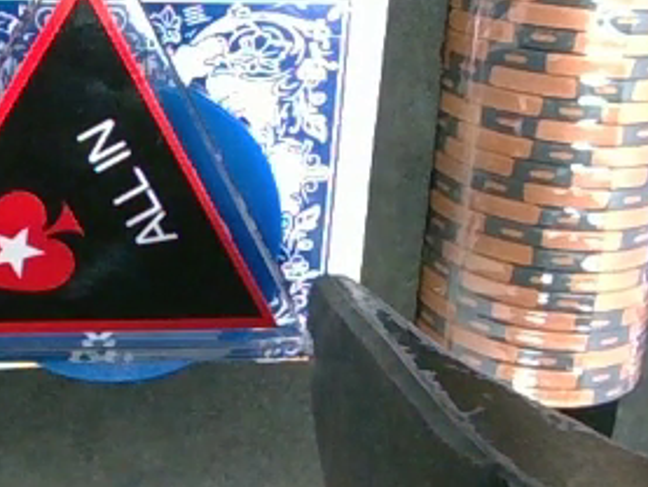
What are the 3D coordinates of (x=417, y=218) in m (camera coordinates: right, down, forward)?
(0.015, -0.004, 0.173)

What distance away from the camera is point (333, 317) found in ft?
0.418

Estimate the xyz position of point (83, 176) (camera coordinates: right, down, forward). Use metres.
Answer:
(-0.033, -0.009, 0.133)

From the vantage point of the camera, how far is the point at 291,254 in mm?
161

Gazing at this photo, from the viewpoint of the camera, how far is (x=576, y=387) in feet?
0.575

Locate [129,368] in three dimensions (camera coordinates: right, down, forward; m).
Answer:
(-0.030, 0.019, 0.155)

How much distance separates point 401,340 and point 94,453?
7.7 centimetres

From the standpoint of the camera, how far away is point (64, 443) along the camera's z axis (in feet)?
0.557

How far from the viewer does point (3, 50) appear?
0.131 m

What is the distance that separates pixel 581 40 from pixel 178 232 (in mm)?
65

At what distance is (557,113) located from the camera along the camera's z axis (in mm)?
158

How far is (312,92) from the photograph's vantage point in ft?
0.498

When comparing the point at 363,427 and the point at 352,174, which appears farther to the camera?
the point at 352,174

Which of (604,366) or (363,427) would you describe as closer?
(363,427)

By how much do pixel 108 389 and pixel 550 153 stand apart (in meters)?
0.079

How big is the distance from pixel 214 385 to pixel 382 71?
0.059 meters

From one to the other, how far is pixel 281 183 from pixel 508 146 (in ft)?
0.115

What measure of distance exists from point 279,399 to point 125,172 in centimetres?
6.0

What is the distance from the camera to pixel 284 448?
0.601 ft

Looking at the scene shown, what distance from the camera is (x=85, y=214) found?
0.443 feet
